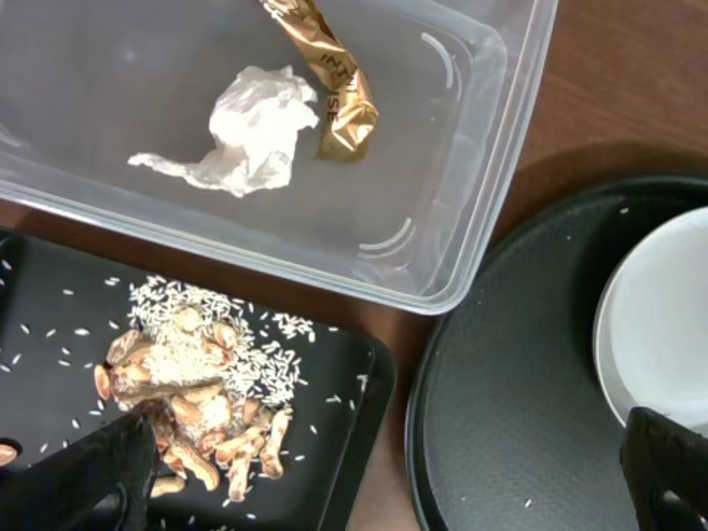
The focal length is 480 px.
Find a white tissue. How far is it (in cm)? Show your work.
Position in the image: (260, 117)
Edges: (192, 184), (312, 90)
Apparent size = sqrt((312 - 192)^2 + (184 - 90)^2) = 152 px
Physical size: about 9.0 cm
Distance = focal length * physical size / apparent size = 480 * 9.0 / 152 = 28.4 cm
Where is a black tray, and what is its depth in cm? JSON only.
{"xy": [512, 425], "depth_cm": 35.1}
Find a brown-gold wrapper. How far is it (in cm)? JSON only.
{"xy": [351, 109], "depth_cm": 28.5}
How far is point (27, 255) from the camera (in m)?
0.301
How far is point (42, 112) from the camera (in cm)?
29.6
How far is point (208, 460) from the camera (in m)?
0.321
